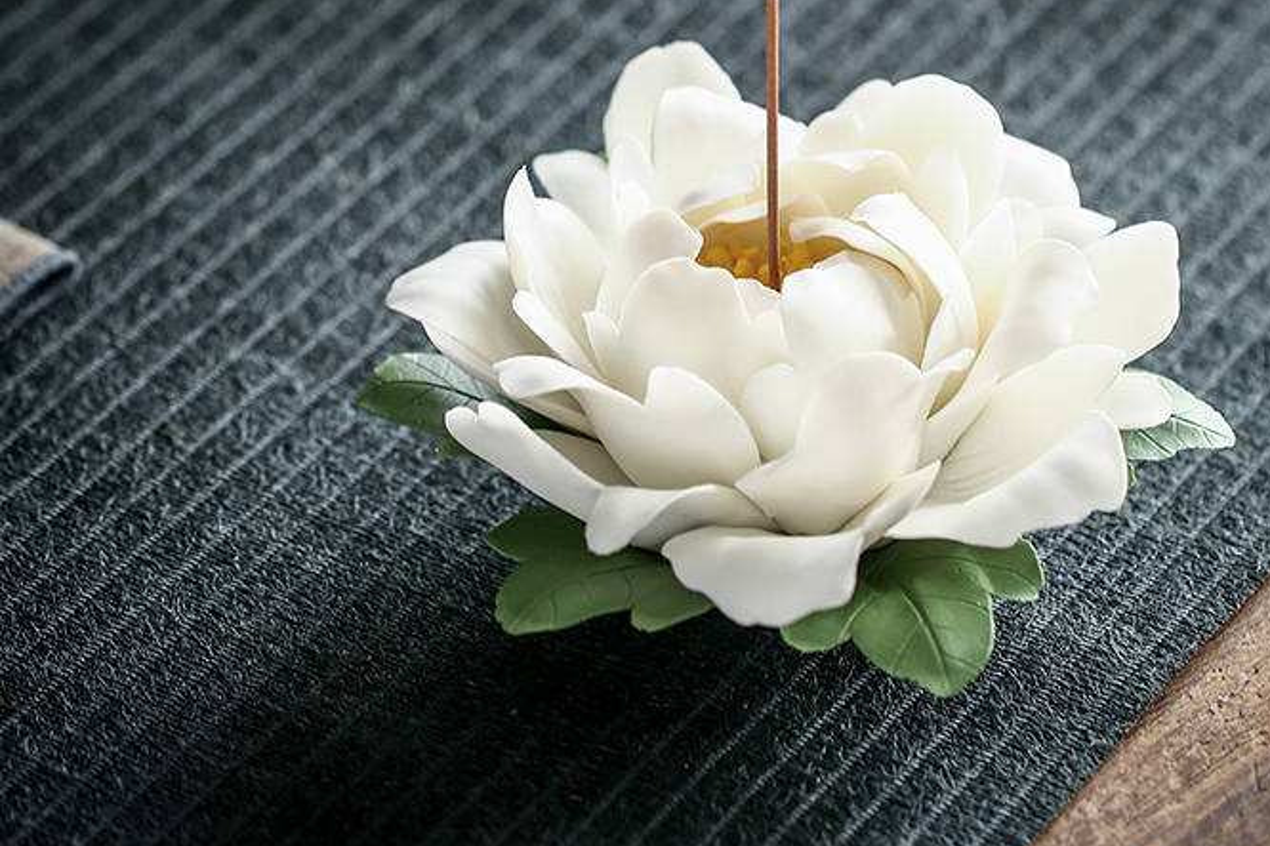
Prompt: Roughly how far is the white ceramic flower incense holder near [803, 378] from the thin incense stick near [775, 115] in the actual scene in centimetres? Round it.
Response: They're about 4 centimetres apart.

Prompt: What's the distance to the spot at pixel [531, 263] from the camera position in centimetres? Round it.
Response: It's about 41 centimetres away.

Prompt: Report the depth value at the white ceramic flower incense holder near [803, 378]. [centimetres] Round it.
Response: 38 centimetres or so.

